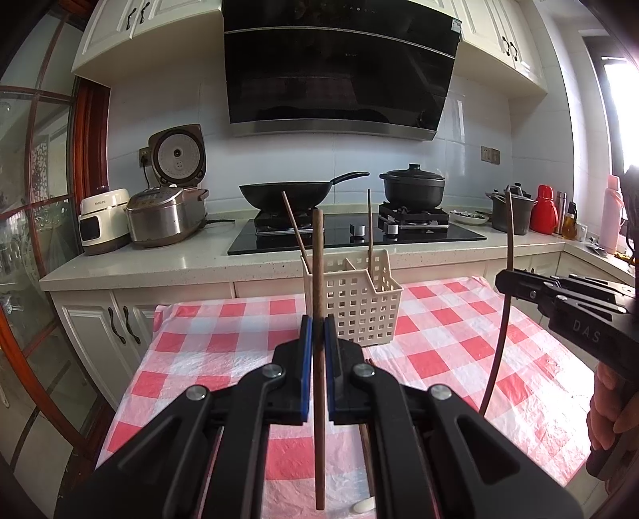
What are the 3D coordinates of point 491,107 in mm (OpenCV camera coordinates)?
(1078, -969, 1018)

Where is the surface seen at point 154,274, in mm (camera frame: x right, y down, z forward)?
(-394, 29, 499)

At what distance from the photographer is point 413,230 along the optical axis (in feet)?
2.547

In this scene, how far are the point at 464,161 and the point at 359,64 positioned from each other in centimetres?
81.6

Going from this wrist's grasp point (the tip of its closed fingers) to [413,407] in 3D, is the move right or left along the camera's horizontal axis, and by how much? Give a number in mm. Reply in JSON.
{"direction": "right", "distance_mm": 30}

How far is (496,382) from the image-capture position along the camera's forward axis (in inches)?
10.96

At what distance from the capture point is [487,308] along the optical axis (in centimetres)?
47.9

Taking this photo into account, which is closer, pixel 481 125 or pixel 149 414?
pixel 149 414

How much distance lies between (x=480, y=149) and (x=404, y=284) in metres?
1.138

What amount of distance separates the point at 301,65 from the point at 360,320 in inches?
34.26

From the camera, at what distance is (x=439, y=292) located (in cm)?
57.3

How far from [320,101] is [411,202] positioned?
524 mm

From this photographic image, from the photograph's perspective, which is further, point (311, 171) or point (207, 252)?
point (311, 171)

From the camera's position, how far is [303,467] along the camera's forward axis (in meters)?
0.202

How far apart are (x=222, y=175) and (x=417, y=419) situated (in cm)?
113.2

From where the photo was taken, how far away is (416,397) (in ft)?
0.223

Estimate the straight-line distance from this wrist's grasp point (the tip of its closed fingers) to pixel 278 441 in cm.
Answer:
21.2

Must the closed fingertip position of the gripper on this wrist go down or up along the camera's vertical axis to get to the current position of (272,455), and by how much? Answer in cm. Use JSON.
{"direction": "down", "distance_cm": 18.5}

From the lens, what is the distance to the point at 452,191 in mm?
1183

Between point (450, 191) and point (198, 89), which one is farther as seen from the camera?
point (450, 191)

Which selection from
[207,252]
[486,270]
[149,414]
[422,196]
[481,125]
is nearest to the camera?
[149,414]

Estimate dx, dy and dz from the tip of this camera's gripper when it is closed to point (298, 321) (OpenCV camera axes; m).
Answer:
(-0.039, 0.082, 0.356)

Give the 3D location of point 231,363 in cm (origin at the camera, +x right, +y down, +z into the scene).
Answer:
(-14.3, 16.6, 36.5)

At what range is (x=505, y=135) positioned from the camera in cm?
108.9

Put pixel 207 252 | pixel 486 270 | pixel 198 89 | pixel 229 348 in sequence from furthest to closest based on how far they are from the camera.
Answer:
pixel 198 89, pixel 486 270, pixel 207 252, pixel 229 348

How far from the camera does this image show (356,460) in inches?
8.16

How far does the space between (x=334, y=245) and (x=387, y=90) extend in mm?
708
